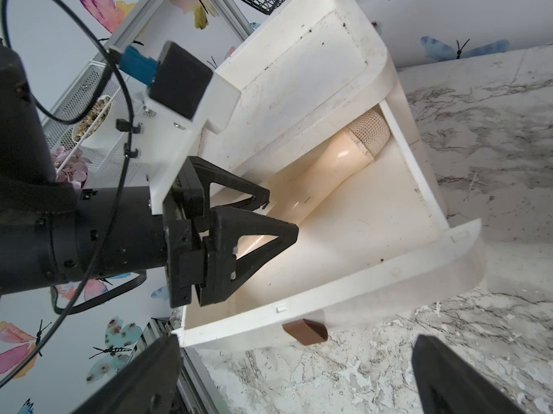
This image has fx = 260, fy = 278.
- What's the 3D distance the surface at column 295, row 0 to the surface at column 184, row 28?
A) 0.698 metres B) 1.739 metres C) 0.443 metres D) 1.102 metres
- C)
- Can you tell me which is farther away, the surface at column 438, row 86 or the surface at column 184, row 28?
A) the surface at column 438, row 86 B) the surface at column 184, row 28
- B)
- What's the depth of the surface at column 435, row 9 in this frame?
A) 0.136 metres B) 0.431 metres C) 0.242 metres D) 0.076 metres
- B)
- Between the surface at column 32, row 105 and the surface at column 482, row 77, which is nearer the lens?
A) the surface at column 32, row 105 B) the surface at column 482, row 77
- A)
